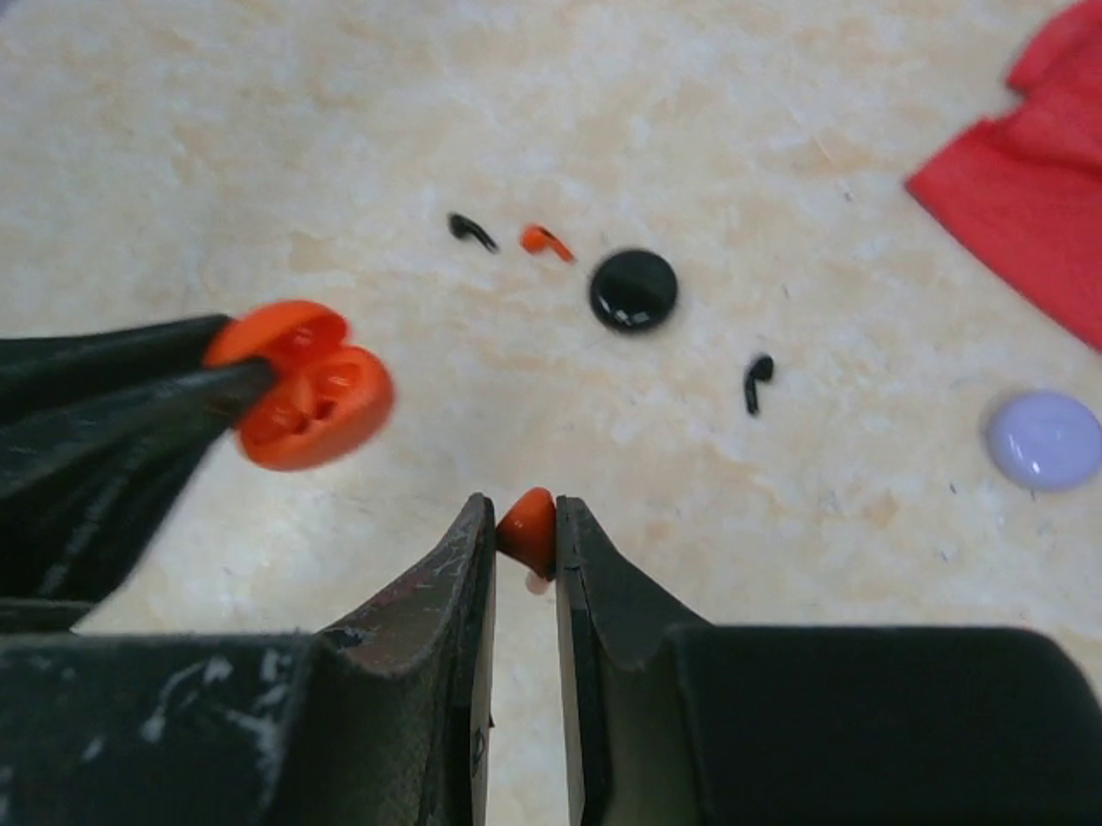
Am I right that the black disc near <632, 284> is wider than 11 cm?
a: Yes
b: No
b: No
